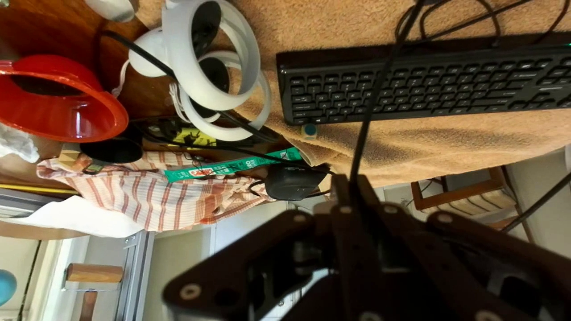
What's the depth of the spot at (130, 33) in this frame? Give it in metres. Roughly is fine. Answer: I'd say 0.32 metres.
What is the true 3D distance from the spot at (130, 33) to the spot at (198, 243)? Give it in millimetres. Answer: They're about 3546 millimetres apart.
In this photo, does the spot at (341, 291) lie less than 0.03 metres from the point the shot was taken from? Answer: No
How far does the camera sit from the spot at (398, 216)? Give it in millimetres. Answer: The depth is 123 millimetres.
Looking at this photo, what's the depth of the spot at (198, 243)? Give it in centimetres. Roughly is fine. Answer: Roughly 361 centimetres.
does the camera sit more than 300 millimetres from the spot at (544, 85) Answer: Yes
